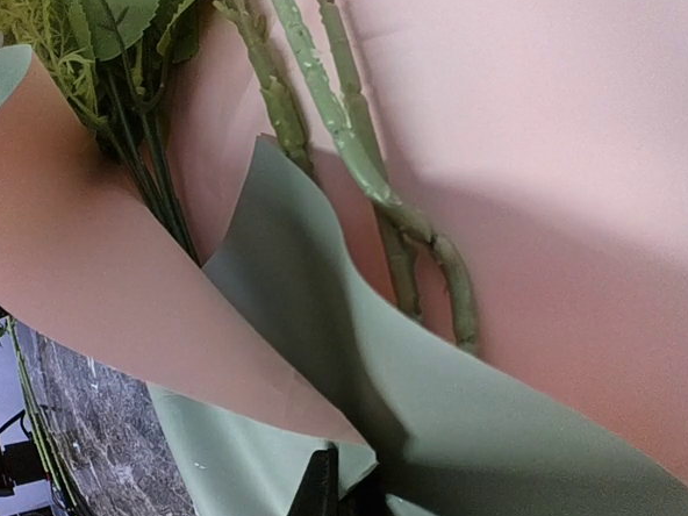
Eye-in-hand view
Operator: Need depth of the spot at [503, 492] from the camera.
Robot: 66 mm
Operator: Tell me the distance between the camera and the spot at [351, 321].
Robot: 85 mm
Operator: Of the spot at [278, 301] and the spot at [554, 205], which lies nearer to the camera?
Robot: the spot at [554, 205]
